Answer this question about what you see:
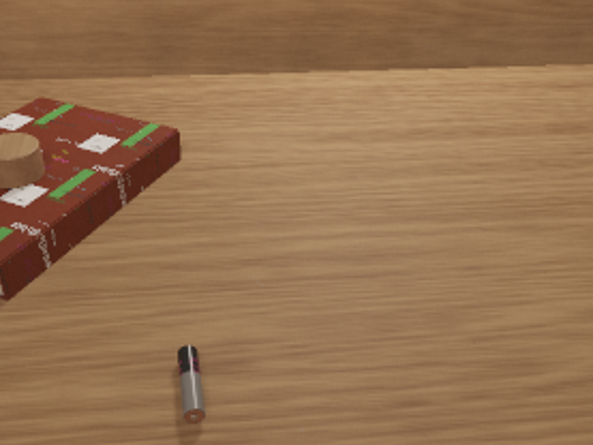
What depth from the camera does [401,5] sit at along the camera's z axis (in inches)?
30.31

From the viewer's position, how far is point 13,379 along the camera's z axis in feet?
1.111

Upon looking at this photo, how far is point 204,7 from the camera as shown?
0.743 meters

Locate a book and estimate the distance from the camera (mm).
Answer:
[11, 223], 411 mm

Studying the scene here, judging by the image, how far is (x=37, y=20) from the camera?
0.727 m

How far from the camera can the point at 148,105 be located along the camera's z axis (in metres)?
0.618

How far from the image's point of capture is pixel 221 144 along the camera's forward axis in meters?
0.560

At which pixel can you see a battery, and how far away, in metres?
(191,386), 0.325 metres

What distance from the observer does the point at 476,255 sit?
44.1 cm

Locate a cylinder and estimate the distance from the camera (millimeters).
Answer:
[11, 161], 434 millimeters

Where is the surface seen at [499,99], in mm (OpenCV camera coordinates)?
(185, -110, 649)

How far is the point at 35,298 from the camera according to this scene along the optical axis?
39.2cm
